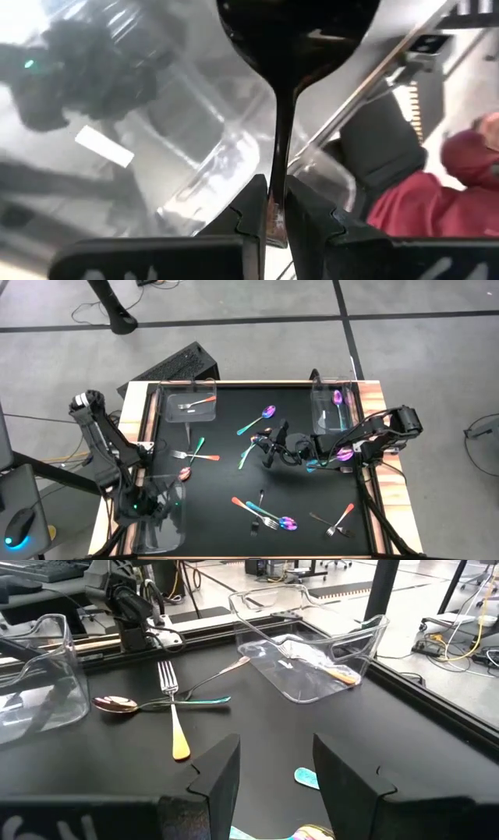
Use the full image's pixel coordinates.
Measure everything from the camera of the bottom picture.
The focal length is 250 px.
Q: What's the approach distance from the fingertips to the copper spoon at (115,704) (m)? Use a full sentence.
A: For the fingertips to be even with the copper spoon at (115,704), the arm must advance 0.245m.
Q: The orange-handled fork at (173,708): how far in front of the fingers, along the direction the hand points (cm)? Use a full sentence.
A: Measured along the approach axis, the fingertips are short of the orange-handled fork at (173,708) by 25.7cm.
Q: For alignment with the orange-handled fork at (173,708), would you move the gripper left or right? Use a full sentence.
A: With the gripper as reference, the orange-handled fork at (173,708) sits to the left.
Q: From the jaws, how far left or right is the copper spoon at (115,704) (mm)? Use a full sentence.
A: Lining my fingers up with the copper spoon at (115,704) takes a sideways move of 210mm to the left.
